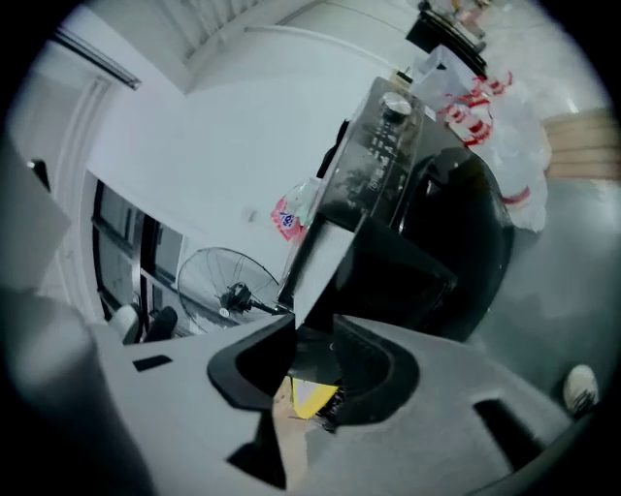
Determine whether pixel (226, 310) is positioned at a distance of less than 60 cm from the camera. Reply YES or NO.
NO.
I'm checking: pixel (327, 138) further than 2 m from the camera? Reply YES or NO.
NO.
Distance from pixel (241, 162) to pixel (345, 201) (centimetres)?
That's roughly 102.4 cm.
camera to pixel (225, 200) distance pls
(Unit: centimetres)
I'd say 97.0 cm.
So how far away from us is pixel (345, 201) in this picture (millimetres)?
Roughly 243 mm.
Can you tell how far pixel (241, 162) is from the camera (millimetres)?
Roughly 920 mm.
